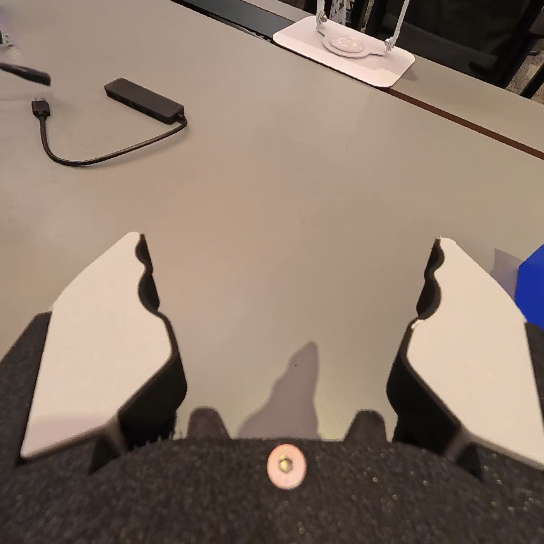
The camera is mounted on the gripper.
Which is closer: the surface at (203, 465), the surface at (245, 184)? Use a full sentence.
Between the surface at (203, 465) and the surface at (245, 184), the lens is nearest to the surface at (203, 465).
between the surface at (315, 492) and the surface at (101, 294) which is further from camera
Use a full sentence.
Seen from the camera, of the surface at (315, 492) and the surface at (101, 294) the further one is the surface at (101, 294).
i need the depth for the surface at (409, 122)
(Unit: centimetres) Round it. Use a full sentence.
The surface at (409, 122) is at a depth of 42 centimeters.
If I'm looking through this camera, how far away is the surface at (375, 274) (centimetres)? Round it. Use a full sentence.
The z-distance from the camera to the surface at (375, 274) is 29 centimeters.
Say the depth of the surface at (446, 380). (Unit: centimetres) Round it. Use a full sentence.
The surface at (446, 380) lies at roughly 7 centimeters from the camera.
